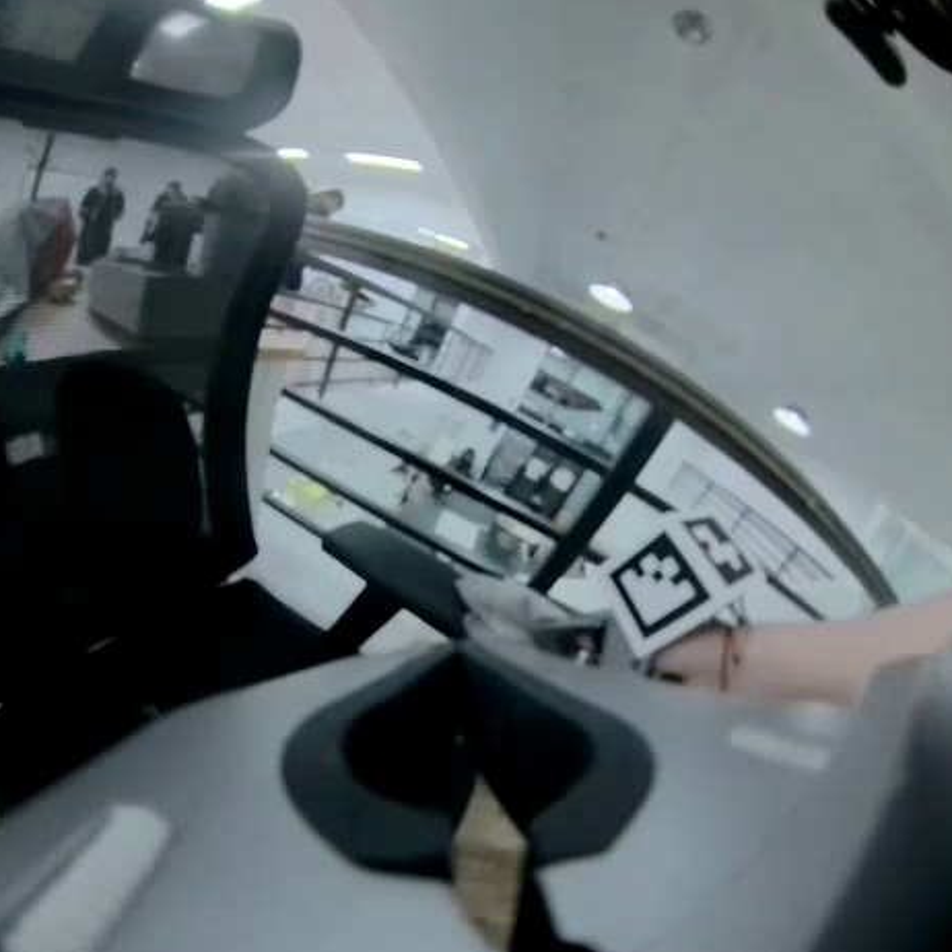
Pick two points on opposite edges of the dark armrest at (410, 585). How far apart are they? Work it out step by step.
True size ≈ 17.9 cm
Endpoints: (325, 534), (463, 617)
Apparent size = √((463 - 325)² + (617 - 534)²) = 161 px
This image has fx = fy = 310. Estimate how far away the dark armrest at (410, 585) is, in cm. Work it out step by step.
Depth = focal length · true size / apparent size = 310 · 17.9 / 161 = 34.5 cm
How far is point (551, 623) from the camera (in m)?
0.27
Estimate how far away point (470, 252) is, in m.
3.86
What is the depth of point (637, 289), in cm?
351.7
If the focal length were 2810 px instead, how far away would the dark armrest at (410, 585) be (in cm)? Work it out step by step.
Depth = focal length · true size / apparent size = 2810 · 17.9 / 161 = 312.4 cm
